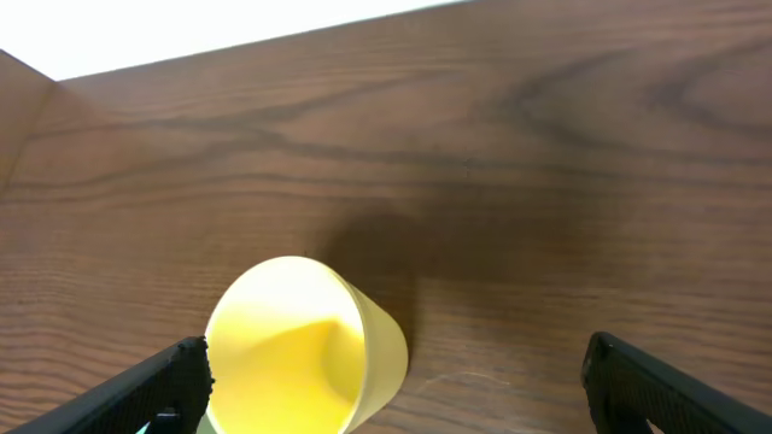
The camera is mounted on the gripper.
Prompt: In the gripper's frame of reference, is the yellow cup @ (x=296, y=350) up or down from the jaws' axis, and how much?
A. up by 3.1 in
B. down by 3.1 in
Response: B

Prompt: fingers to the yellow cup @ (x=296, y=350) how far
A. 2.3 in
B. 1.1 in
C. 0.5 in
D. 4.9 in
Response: D

